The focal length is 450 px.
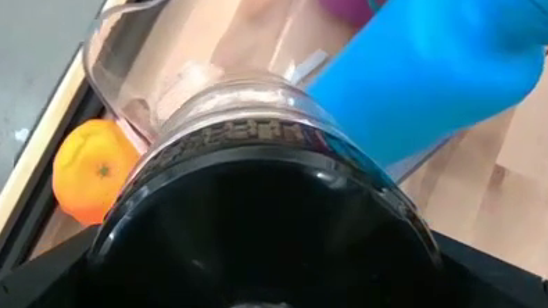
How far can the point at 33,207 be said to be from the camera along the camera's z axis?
292 mm

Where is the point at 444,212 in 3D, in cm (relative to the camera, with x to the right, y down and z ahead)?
(11.8, 4.2, 33.1)

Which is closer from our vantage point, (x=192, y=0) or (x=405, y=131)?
(x=405, y=131)

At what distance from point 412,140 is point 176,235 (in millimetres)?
126

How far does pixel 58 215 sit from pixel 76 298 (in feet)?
0.842

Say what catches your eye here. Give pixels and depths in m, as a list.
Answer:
- small orange fruit (90, 168): 0.254 m

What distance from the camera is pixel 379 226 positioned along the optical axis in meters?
0.076

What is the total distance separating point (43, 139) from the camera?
31.1 cm

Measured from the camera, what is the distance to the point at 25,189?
0.295 metres

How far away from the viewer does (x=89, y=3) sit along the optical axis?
123.4 centimetres

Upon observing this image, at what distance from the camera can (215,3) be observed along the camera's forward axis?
34.7cm

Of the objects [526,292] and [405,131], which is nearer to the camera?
[526,292]

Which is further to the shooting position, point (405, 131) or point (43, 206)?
point (43, 206)

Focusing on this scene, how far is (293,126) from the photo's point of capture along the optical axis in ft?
0.288

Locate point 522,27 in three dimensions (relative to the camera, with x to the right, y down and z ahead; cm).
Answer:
(7.0, -3.6, 13.8)

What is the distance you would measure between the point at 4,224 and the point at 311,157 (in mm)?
293

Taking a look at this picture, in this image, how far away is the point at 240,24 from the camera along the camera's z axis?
0.345 meters

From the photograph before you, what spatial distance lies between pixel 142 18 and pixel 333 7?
0.470 ft
